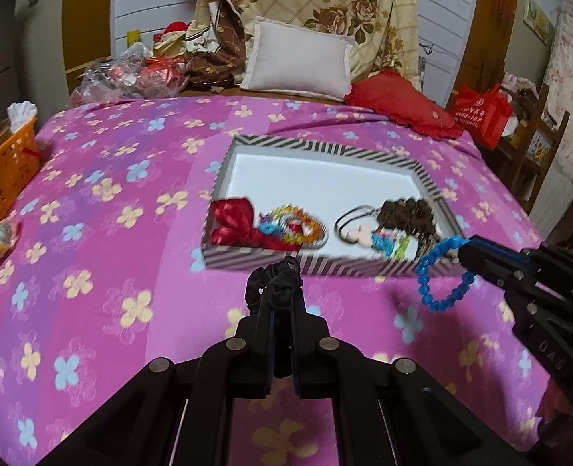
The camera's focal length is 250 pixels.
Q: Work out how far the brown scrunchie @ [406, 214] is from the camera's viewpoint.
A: Around 301 mm.
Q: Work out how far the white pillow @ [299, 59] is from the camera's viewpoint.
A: Around 735 mm.
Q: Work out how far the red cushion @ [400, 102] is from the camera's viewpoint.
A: Around 650 mm.
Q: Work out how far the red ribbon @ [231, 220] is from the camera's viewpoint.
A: Around 252 mm.
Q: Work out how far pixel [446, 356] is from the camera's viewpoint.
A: Around 196 mm.
